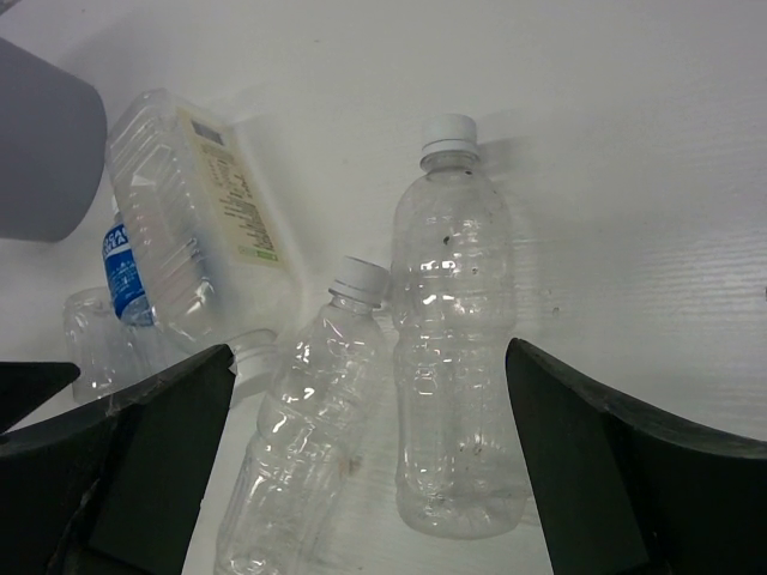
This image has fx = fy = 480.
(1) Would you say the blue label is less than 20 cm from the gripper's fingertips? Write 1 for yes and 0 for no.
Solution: 0
